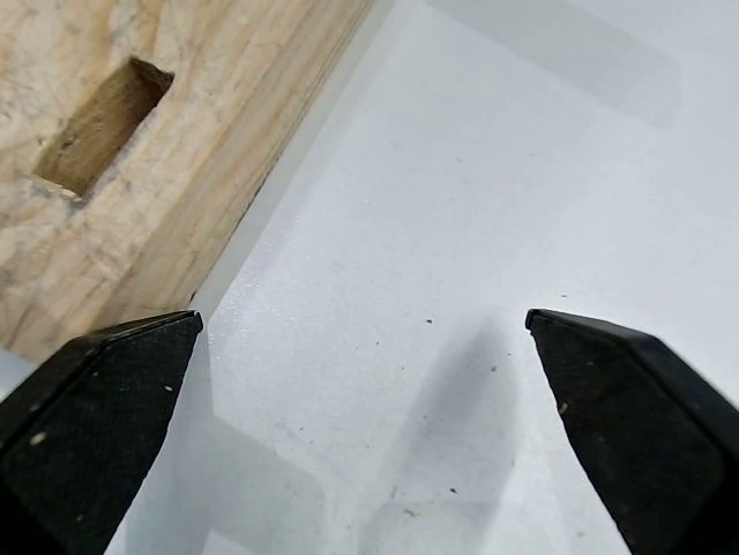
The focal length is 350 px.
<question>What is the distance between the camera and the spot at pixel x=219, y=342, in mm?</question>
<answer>107mm, roughly.</answer>
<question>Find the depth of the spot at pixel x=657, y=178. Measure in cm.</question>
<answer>Somewhere near 13.2cm.</answer>
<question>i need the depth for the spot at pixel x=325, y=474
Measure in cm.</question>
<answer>Approximately 10.1cm.</answer>
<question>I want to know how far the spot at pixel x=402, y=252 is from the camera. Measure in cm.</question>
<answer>It's roughly 11.8cm from the lens.</answer>
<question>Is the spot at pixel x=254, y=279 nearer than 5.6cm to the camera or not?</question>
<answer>no</answer>
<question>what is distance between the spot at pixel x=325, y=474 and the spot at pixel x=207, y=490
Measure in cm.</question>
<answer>Around 3.2cm.</answer>
